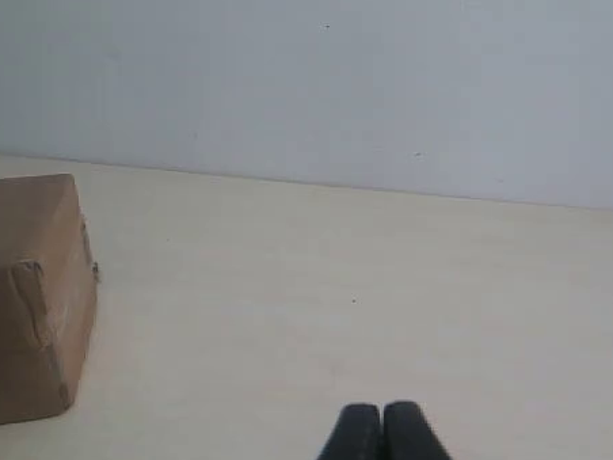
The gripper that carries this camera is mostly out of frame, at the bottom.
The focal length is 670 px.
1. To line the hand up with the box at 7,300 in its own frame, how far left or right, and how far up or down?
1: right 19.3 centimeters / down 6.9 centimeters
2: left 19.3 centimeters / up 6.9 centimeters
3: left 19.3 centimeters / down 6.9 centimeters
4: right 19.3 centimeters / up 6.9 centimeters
3
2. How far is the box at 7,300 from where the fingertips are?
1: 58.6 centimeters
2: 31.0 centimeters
2
